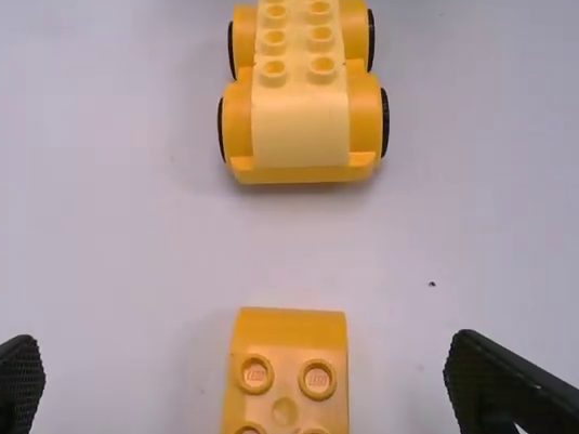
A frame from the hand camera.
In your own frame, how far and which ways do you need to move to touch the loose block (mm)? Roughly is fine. right by 10, down by 13 and forward by 7
